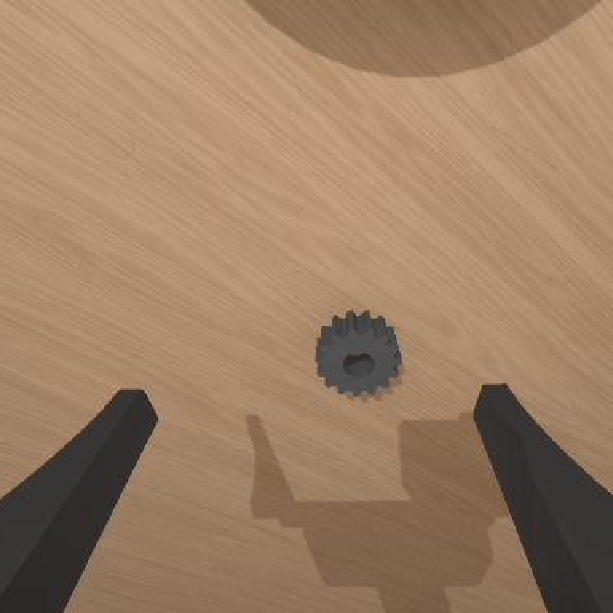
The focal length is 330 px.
How far forward along the gripper's pointing direction does the point at (316, 393) sit relative to the gripper's fingertips?
(1) 8.5 cm
(2) 5.3 cm
2

Left/right offset of the point at (10, 51) with respect to the end effector?
(1) 10.1 cm to the left
(2) 10.1 cm to the right
1

Still short of the point at (10, 51) after the jaws advance 10 cm straight ahead?
(1) No
(2) Yes
1

